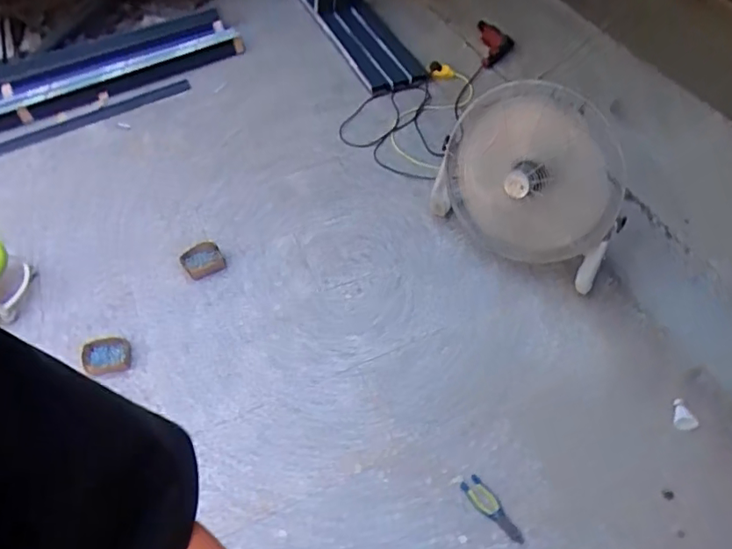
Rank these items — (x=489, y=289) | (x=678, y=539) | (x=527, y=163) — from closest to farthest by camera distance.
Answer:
(x=678, y=539) < (x=527, y=163) < (x=489, y=289)

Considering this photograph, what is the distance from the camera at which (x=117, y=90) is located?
2451 mm

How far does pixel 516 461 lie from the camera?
1.428 meters

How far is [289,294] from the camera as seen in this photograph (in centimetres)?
171.7

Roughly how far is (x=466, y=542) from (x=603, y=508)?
1.169 ft

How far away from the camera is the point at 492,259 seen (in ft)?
5.919

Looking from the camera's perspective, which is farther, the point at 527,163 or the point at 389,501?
the point at 527,163

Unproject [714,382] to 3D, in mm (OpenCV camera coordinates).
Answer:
(982, 305, 1521)

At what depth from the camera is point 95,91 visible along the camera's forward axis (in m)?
2.477

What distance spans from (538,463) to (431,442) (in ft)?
0.930

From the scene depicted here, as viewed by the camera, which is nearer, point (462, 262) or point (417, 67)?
point (462, 262)

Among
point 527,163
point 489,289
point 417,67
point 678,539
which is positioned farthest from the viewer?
point 417,67

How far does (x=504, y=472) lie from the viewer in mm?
1408

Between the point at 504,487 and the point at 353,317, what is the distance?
644mm

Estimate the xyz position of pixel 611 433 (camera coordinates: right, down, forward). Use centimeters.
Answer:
(66.3, 43.1, 146.1)

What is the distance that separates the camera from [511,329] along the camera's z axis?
5.469 ft

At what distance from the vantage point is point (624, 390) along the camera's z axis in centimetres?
152.7

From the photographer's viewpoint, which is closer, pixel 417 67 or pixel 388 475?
pixel 388 475

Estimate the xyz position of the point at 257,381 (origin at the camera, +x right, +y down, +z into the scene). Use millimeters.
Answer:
(-319, 314, 1592)

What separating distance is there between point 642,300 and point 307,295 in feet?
3.411

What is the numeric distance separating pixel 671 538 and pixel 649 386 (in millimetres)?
397

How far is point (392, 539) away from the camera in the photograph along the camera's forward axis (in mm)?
1339

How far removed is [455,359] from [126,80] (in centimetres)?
190.4
